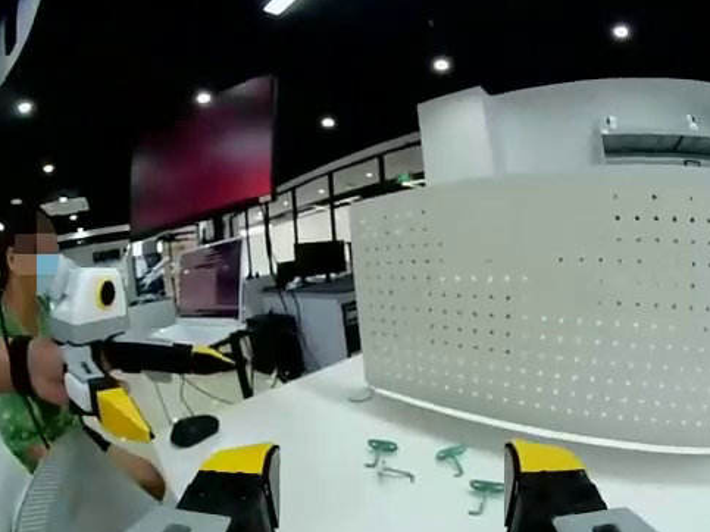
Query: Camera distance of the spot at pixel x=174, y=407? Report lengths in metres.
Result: Approximately 1.989 metres.
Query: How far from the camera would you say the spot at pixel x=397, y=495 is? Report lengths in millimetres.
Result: Approximately 285 millimetres.
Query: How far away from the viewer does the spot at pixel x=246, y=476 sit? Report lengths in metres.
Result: Approximately 0.072 metres.
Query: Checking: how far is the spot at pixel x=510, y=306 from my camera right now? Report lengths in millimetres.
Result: Approximately 377 millimetres.
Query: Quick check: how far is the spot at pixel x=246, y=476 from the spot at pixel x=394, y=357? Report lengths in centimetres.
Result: Approximately 49.0 centimetres.
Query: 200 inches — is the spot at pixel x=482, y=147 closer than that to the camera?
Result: Yep.
